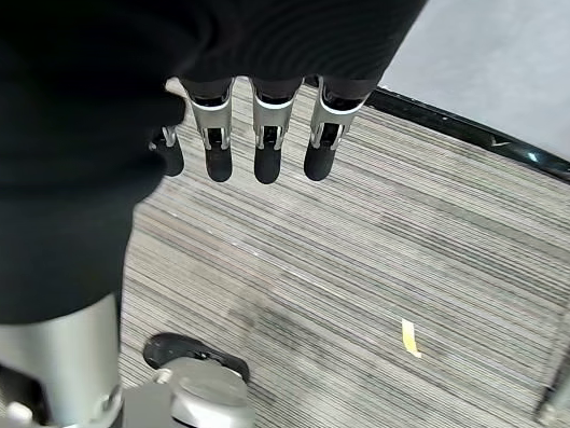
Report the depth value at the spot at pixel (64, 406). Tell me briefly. Roughly 2.3 inches.
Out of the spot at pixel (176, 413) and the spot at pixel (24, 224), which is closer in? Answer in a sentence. The spot at pixel (24, 224) is nearer the lens.
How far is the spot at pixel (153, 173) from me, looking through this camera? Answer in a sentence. It's 2.3 inches away.
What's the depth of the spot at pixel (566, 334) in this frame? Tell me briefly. 24.0 inches, roughly.
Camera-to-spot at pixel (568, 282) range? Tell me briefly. 25.3 inches or so.
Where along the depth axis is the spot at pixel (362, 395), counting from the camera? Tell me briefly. 22.1 inches from the camera.
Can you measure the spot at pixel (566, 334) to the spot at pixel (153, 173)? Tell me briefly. Close to 30.3 inches.
